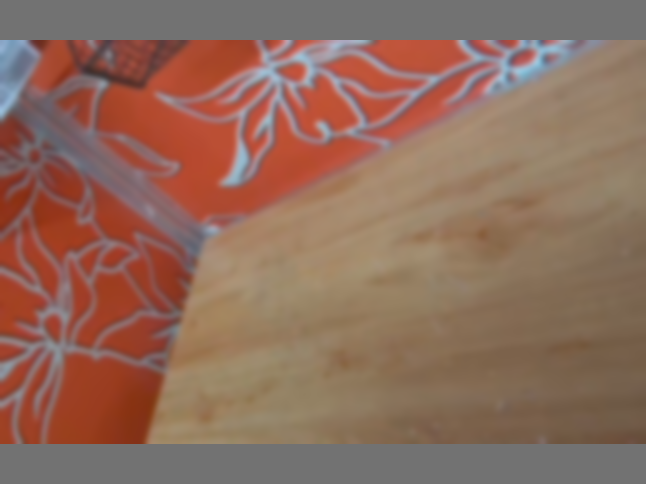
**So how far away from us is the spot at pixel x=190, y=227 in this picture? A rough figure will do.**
Depth: 812 mm.

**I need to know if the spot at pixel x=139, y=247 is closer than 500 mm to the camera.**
no

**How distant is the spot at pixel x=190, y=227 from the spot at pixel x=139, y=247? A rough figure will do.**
Around 97 mm.

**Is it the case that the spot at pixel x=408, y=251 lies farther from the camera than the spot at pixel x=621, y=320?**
yes

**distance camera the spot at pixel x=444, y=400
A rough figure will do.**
The depth is 419 mm.

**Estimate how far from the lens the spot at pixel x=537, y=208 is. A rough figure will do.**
Looks like 463 mm.

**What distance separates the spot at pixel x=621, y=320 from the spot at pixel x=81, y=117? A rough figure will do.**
It comes to 641 mm.

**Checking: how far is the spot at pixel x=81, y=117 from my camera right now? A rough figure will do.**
Approximately 676 mm.

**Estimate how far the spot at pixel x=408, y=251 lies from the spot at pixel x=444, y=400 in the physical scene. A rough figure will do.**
145 mm or so.

